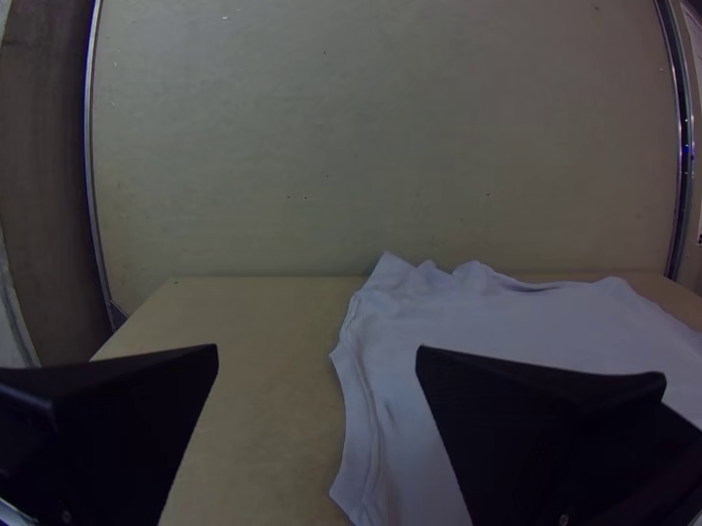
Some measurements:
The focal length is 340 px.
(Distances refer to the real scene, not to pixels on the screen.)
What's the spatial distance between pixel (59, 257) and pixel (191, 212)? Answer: Around 27 cm
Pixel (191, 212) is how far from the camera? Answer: Around 53 cm
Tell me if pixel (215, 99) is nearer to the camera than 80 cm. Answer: Yes
